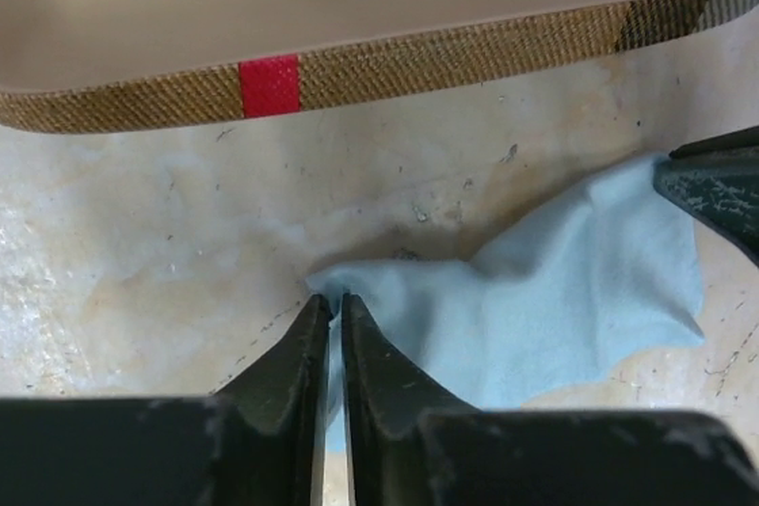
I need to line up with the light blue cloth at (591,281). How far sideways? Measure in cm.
right 7.7 cm

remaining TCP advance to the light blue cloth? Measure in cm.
1.2 cm

